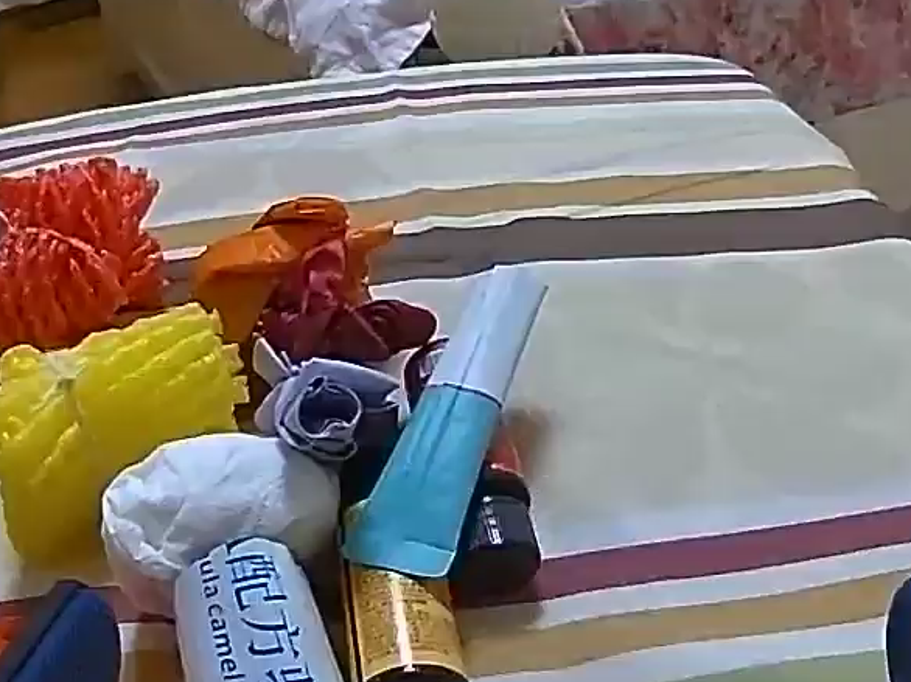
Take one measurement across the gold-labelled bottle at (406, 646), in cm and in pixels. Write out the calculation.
Actual size ≈ 2.2 cm
Opposite edges: (352, 651), (462, 641)
Size in pixels = sqrt((462 - 352)^2 + (651 - 641)^2) = 110 px
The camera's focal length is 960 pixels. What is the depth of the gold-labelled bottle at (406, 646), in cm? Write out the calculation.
Distance from the camera = focal length * actual size / size in pixels = 960 * 2.2 / 110 = 19.2 cm
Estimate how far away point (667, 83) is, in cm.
45.9
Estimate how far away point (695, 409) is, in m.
0.263
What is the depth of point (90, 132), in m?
0.435
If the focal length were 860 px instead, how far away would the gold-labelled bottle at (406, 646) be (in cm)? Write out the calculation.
Distance from the camera = focal length * actual size / size in pixels = 860 * 2.2 / 110 = 17.2 cm
